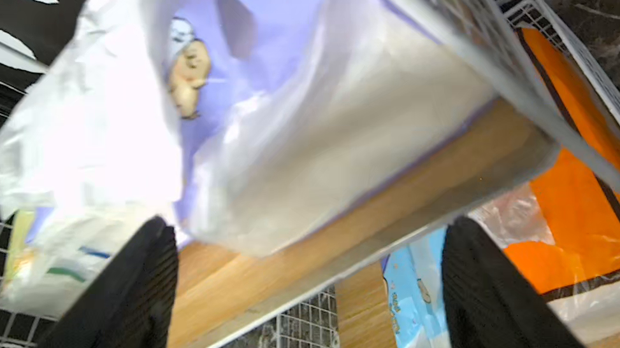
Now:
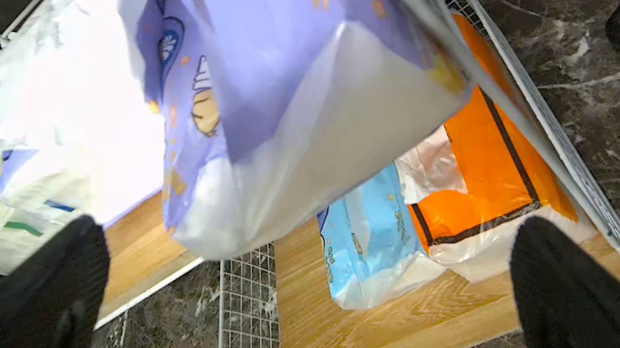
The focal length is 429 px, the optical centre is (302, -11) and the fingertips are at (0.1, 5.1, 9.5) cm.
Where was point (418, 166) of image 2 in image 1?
[492, 210]
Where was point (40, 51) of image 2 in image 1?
[65, 96]
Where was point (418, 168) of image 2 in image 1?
[491, 213]
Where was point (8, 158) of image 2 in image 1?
[37, 210]
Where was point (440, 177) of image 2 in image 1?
[519, 224]
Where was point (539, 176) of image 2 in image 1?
out of view
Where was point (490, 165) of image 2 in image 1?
[582, 212]
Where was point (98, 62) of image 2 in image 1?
[127, 108]
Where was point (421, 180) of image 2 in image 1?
[496, 229]
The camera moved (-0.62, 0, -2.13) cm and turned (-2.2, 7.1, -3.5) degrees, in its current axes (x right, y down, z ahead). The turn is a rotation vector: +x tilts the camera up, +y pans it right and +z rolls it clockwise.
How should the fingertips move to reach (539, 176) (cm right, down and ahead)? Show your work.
Same point in image 1: out of view, so can't triangulate
Depth ≈ 25.9 cm
Right of the camera ≈ 14.3 cm
Down from the camera ≈ 10.6 cm
Offset = (right, down, depth) − fingertips = (14.3, 10.6, 25.9) − (0.1, 5.1, 9.5) = (14.2, 5.5, 16.4) cm
If I closed now, would that point be between the fingertips? no
